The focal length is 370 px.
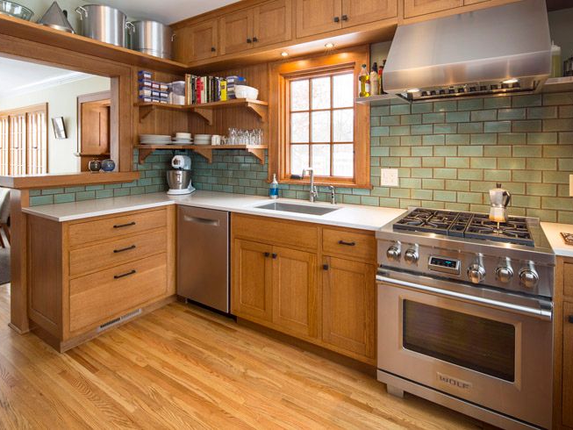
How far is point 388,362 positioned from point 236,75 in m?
2.68

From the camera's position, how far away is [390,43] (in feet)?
8.30

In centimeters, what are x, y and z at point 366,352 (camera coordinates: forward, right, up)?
(216, 47, -81)

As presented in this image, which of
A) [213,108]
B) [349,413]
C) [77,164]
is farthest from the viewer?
[77,164]

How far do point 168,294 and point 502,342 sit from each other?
243 centimetres

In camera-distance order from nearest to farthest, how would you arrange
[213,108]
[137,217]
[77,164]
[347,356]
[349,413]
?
1. [349,413]
2. [347,356]
3. [137,217]
4. [213,108]
5. [77,164]

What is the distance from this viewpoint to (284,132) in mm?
3174

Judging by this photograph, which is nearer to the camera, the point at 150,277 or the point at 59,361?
the point at 59,361

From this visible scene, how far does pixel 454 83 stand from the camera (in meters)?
1.86

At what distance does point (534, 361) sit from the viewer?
63.4 inches

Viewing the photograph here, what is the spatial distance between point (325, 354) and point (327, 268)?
23.8 inches

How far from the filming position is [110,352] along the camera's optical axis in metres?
2.44

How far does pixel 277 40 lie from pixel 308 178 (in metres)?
1.08

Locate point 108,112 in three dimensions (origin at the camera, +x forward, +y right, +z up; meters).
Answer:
(5.84, -2.84, 1.63)

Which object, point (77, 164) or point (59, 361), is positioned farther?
point (77, 164)

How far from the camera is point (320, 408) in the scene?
6.34 feet

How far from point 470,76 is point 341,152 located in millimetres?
1241

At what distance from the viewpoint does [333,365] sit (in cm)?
234

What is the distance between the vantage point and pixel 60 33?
2.46 meters

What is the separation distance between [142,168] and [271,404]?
97.5 inches

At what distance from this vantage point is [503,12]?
1905mm

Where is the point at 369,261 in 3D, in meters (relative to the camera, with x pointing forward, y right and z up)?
(2.10, 0.48, -0.26)

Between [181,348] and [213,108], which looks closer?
[181,348]
